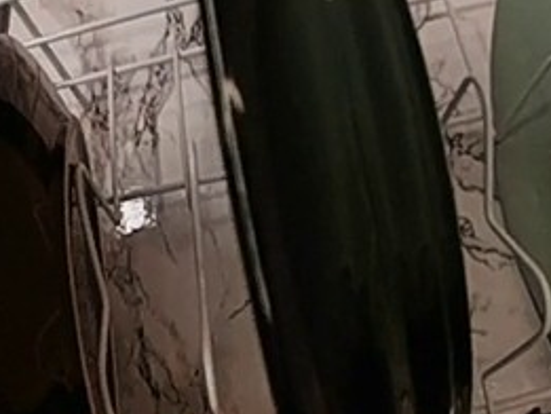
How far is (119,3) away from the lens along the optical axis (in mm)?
354

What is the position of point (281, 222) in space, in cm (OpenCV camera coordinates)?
(0.1, 0.2, 7.2)

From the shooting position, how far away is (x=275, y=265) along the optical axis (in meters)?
0.071

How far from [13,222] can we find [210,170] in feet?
0.486

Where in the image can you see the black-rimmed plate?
[324, 229]

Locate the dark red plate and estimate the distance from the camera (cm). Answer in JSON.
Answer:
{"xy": [36, 292], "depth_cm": 17.3}

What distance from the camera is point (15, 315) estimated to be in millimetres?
159

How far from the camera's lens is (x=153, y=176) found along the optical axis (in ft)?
1.037

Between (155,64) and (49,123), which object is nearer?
(49,123)

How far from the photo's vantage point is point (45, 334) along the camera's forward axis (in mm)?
173

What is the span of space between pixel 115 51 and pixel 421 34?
14.7cm

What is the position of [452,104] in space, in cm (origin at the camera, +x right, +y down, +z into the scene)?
(7.4, -4.2, 29.7)

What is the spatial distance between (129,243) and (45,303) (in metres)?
0.131

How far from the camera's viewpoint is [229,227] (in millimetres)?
302

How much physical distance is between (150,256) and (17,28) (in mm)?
152

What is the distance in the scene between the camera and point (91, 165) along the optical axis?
1.049 ft

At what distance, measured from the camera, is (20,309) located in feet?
0.531
